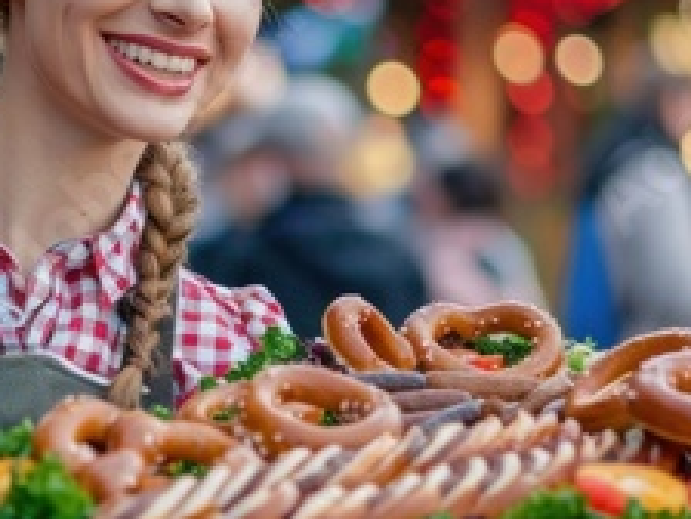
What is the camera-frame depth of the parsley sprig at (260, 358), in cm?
247.3
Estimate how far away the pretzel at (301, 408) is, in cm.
222.1
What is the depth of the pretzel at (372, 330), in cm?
249.6
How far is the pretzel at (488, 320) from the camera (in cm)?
260.7
